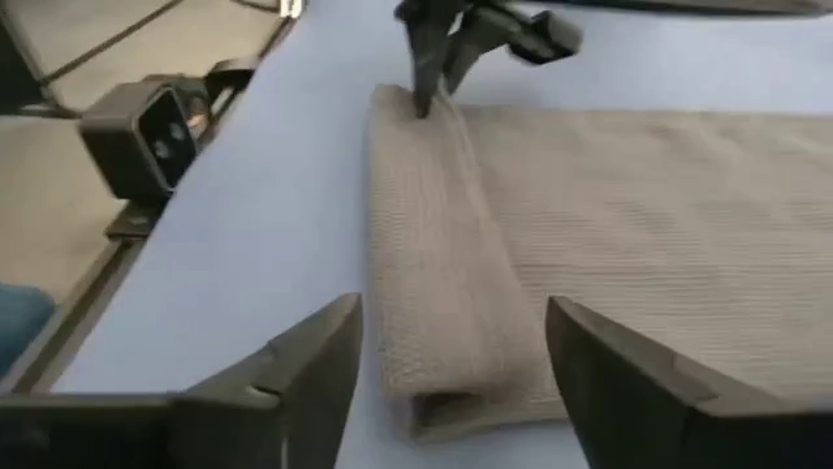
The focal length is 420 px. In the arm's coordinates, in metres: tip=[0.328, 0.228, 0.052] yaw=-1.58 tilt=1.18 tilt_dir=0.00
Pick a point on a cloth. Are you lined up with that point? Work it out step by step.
Cloth: pixel (648, 214)
Going straight down, the gripper lands at: (452, 390)
Error right in the picture ≈ 0.117 m
Error up in the picture ≈ 0.113 m
Picture right, in the arm's axes = (cos(yaw), sin(yaw)) = (cos(-1.58), sin(-1.58)) = (-0.009, -1.000)
Picture up, in the arm's axes = (-sin(yaw), cos(yaw)) = (1.000, -0.009)
Move = error right × picture right + error up × picture up = 0.117 × (-0.009, -1.000) + 0.113 × (1.000, -0.009) = (0.112, -0.118) m
New position = tip + move = (0.328, 0.228) + (0.112, -0.118) = (0.440, 0.110) m
Distance to move = √(0.112² + (-0.118)²) = 0.163 m
Lined up (within 0.02 m)? 0.163 ≥ 0.02, so no
